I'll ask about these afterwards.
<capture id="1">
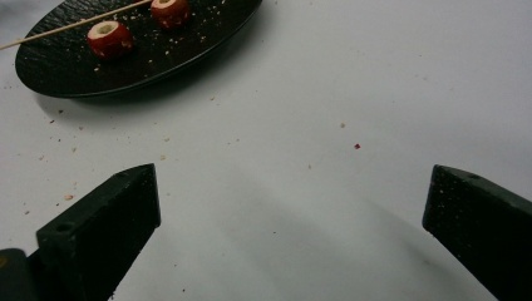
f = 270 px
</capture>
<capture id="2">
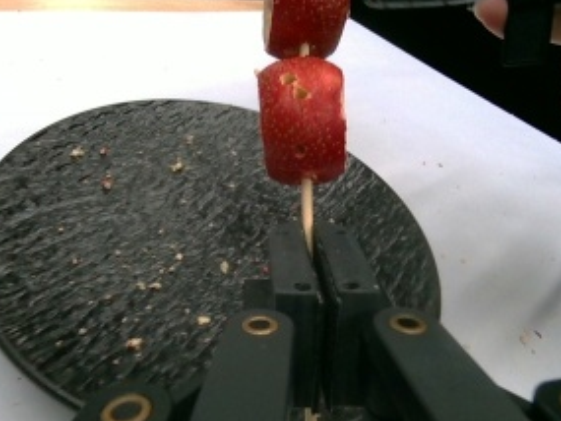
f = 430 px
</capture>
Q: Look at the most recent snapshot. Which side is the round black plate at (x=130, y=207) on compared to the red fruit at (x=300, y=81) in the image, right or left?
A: left
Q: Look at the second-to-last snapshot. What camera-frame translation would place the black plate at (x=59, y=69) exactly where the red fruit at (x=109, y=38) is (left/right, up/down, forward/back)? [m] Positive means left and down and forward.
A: (-0.044, -0.020, -0.009)
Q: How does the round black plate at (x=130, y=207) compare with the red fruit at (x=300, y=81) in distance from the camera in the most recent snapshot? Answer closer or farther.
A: farther
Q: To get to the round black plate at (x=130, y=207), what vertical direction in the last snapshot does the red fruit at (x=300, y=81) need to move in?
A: down
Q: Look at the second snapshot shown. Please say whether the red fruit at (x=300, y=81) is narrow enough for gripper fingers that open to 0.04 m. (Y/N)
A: Y.
